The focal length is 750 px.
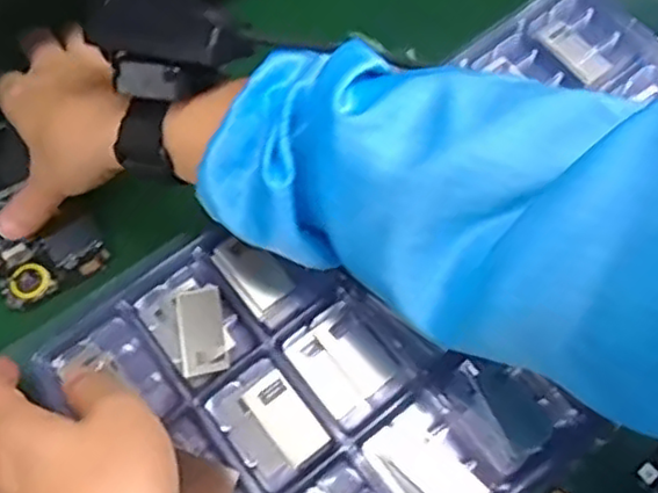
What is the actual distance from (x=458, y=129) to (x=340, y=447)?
0.17 m

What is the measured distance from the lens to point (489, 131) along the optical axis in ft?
0.87

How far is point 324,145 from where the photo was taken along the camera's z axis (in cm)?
28.4

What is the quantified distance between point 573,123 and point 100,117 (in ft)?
0.73

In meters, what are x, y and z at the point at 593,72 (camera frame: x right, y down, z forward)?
(0.159, -0.105, 0.446)

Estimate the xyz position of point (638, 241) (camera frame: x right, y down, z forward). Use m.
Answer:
(0.095, -0.002, 0.228)

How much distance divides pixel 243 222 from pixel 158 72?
0.07 meters

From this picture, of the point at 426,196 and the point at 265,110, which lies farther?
the point at 265,110

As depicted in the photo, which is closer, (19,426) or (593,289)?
(593,289)

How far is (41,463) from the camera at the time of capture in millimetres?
292

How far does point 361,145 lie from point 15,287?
10.37 inches

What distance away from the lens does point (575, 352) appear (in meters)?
0.25

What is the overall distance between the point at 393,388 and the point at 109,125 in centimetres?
19.0

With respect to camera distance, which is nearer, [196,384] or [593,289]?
[593,289]

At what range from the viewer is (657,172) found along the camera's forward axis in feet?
0.75

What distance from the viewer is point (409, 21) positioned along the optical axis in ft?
2.63

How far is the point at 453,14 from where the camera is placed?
77.6 cm

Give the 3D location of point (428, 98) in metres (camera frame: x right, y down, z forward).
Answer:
(0.037, -0.055, 0.277)

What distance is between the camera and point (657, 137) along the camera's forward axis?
23.5 centimetres

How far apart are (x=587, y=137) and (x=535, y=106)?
2.3cm

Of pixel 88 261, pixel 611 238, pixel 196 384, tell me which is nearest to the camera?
pixel 611 238

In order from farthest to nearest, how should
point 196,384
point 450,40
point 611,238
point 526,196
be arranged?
point 450,40
point 196,384
point 526,196
point 611,238

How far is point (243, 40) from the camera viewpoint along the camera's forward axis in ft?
1.03
